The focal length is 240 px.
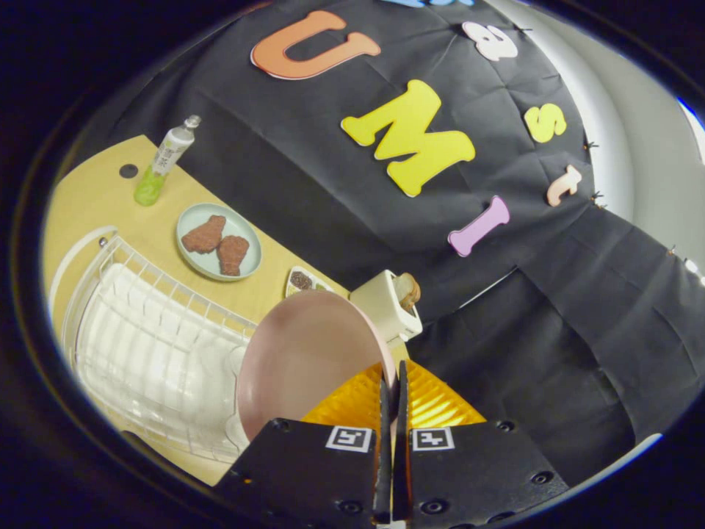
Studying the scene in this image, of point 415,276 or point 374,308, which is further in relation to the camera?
point 415,276

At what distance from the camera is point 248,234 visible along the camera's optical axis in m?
0.545

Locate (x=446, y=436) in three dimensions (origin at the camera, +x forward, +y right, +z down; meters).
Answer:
(0.054, 0.028, 0.067)

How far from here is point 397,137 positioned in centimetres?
55.9

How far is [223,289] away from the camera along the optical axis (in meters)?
0.414

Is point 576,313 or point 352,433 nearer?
point 352,433

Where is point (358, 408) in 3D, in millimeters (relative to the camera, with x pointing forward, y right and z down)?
(89, -1, 75)

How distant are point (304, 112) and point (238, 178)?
26.3cm

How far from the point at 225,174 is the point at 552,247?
135.7 cm

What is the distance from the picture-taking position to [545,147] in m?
0.580

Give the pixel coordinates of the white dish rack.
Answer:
(155,345)

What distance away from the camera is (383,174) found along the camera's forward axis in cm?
63.3

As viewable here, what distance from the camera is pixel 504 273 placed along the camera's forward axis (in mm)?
987

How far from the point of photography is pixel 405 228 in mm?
768

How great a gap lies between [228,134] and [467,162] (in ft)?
2.356

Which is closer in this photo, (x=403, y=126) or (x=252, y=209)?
(x=403, y=126)

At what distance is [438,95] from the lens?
46.6cm

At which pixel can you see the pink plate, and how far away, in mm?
[302,360], 223 mm

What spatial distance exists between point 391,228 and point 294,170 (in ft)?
1.226
